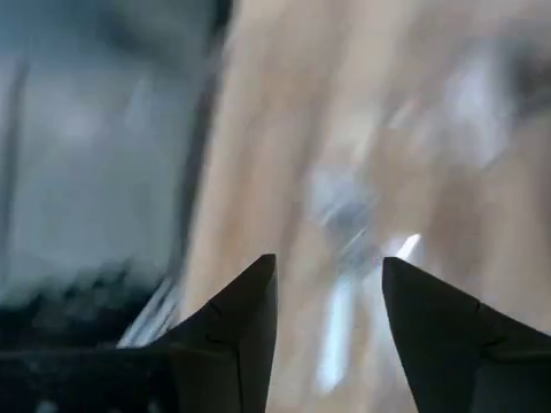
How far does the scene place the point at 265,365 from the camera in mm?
82

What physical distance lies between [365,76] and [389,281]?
8.03 inches

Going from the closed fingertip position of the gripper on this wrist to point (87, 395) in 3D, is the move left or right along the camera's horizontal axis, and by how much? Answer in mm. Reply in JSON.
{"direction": "left", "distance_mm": 37}

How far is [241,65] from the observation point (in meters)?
0.30

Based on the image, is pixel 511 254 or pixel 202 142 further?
pixel 202 142

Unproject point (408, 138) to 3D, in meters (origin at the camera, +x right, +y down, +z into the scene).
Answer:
(0.093, -0.048, 0.253)

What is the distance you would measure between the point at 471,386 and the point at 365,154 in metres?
0.22

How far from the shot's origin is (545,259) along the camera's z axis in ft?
0.73

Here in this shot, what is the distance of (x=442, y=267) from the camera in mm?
250

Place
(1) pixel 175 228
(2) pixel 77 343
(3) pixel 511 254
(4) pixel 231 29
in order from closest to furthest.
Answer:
1. (3) pixel 511 254
2. (4) pixel 231 29
3. (1) pixel 175 228
4. (2) pixel 77 343

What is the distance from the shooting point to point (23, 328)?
41.6 centimetres

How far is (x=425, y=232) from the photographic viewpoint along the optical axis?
0.830 ft

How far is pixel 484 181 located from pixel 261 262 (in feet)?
0.65

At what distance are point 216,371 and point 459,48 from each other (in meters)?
0.26

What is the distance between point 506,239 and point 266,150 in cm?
18.4

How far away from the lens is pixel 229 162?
312mm

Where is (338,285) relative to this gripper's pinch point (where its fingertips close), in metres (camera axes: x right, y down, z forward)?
(0.029, 0.042, 0.174)

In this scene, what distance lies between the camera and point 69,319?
0.40 metres

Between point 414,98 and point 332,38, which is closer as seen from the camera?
point 414,98

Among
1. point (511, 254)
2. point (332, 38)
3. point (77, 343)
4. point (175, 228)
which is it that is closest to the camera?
point (511, 254)

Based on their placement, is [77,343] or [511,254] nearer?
[511,254]

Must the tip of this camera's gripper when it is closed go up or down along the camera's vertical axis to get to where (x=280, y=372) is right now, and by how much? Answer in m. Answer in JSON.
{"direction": "down", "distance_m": 0.119}

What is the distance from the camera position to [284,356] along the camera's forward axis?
30.5 centimetres

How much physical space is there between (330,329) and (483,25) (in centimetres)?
23.9

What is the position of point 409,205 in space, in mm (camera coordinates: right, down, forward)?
(95, 0, 256)

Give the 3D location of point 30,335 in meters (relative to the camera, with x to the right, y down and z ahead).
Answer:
(-0.258, 0.136, 0.411)

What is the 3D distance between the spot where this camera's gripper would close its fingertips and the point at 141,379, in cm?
7.9
